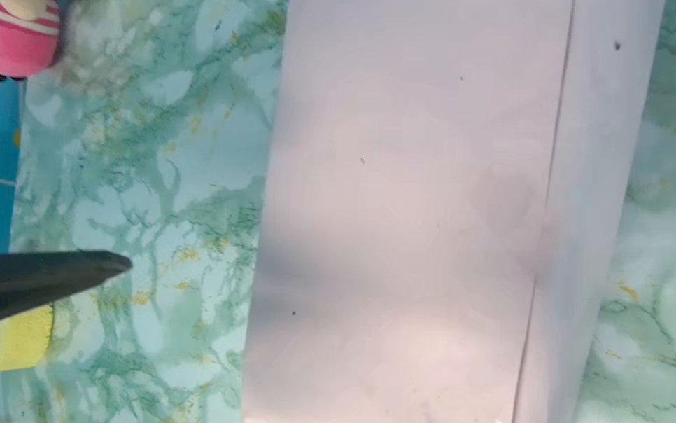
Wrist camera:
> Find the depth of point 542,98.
Approximately 0.14 metres
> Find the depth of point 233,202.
Approximately 0.34 metres
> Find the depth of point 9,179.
Approximately 0.65 metres
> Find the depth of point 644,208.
Approximately 0.18 metres
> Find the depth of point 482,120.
Approximately 0.15 metres
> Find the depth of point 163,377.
Approximately 0.38 metres
